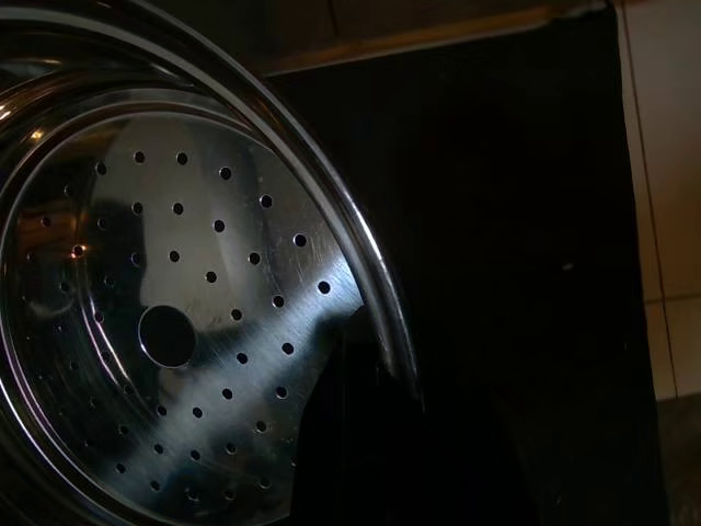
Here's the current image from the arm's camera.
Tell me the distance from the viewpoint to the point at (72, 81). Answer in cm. The point at (72, 81) is at a depth of 15.3 centimetres.
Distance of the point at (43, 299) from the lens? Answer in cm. In this image, the depth of the point at (43, 299) is roughly 20.0 centimetres.
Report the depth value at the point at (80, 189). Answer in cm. The point at (80, 189) appears at a camera distance of 18.4 centimetres.
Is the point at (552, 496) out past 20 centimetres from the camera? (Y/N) Y
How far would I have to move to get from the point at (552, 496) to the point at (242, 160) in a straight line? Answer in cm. The point at (552, 496) and the point at (242, 160) are 59.1 centimetres apart.
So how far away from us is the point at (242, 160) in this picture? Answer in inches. The z-distance from the camera to the point at (242, 160) is 6.2 inches.
